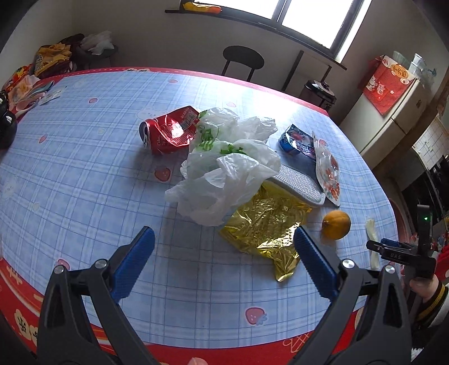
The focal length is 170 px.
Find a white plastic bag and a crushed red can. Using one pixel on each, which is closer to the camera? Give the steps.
White plastic bag: at (223, 170), depth ≈ 14.3 cm
Crushed red can: at (165, 133), depth ≈ 23.7 cm
Comparison: 14.3 < 23.7
Closer: white plastic bag
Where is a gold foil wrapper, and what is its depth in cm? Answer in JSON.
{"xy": [262, 226], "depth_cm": 21.5}
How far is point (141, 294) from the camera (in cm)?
14.8
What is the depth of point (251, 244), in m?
0.201
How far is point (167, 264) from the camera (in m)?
0.178
